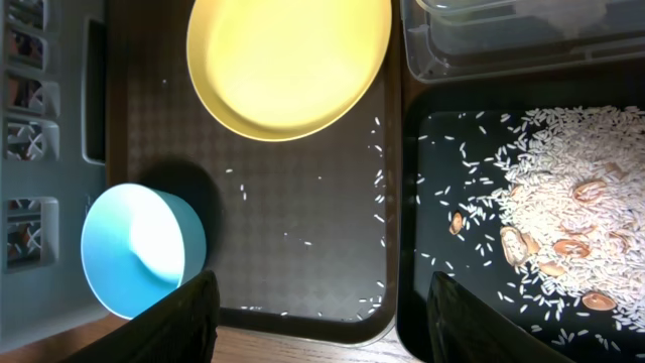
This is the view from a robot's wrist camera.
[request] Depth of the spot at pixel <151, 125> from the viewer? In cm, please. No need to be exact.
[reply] ~34 cm.
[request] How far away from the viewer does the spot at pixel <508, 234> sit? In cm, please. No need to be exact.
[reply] ~23 cm.
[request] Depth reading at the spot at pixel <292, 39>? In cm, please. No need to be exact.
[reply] ~29 cm.
